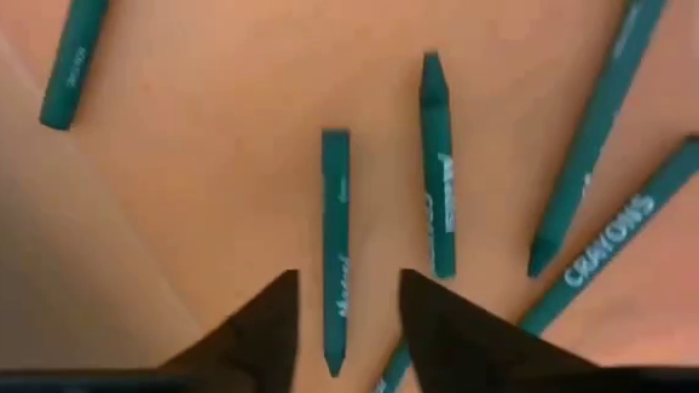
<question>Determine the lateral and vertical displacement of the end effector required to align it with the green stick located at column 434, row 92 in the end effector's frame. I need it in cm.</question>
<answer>Jog 2.1 cm to the right and 5.2 cm up.</answer>
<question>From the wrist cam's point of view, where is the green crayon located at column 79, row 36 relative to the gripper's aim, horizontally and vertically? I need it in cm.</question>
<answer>Shift 7.1 cm to the left and 6.6 cm up.</answer>
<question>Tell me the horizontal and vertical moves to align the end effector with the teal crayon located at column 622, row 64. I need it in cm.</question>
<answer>6.7 cm to the right and 5.9 cm up in the gripper's frame.</answer>
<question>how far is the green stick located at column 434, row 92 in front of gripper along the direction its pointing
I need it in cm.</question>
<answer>Around 1.1 cm forward.</answer>
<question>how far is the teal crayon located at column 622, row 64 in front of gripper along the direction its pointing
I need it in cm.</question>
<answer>I'd say 0.8 cm.</answer>
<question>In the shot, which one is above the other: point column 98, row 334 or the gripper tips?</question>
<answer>In the shot, the gripper tips are above point column 98, row 334.</answer>
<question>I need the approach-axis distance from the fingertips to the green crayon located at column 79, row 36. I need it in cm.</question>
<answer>Roughly 1.3 cm ahead of the tips.</answer>
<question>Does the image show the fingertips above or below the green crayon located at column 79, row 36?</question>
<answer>In the image, the fingertips are below the green crayon located at column 79, row 36.</answer>
